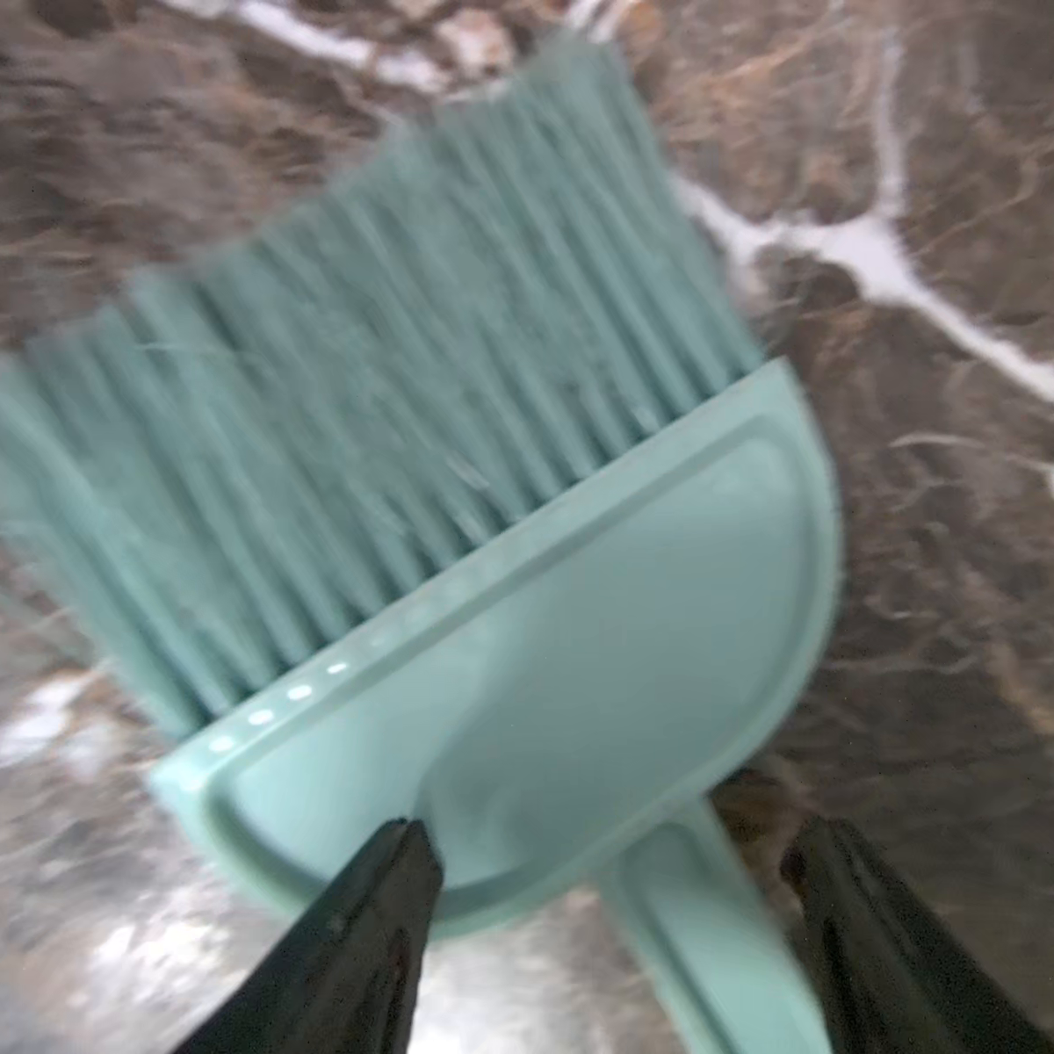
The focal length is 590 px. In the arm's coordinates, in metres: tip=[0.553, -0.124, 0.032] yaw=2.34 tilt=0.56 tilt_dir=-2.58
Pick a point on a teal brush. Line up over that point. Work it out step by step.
Teal brush: at (413, 485)
Where the gripper would land: (607, 820)
Offset right in the picture ≈ -0.033 m
Offset up in the picture ≈ 0.056 m
Picture right, in the arm's axes = (cos(yaw), sin(yaw)) = (cos(2.34), sin(2.34)) = (-0.696, 0.718)
Picture up, in the arm's axes = (-sin(yaw), cos(yaw)) = (-0.718, -0.696)
Move = offset right · picture right + offset up · picture up = -0.033 · (-0.696, 0.718) + 0.056 · (-0.718, -0.696) = (-0.017, -0.063) m
Target = tip + move = (0.553, -0.124) + (-0.017, -0.063) = (0.536, -0.187) m
Distance to move = √((-0.017)² + (-0.063)²) = 0.065 m
Lined up already (within 0.02 m)? 0.065 ≥ 0.02, so no
